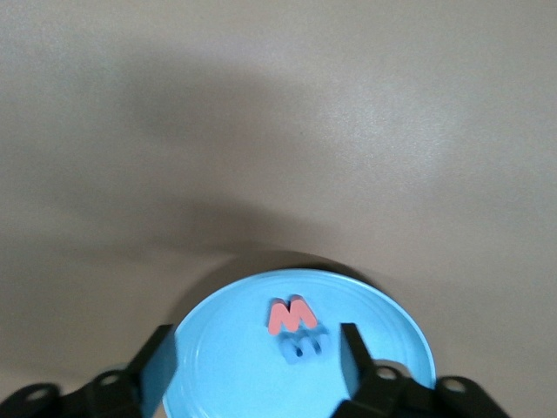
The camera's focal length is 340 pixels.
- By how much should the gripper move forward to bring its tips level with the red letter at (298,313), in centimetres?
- around 7 cm
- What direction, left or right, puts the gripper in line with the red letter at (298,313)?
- right
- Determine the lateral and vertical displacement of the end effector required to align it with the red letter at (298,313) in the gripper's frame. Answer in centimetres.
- right 2 cm, then down 2 cm
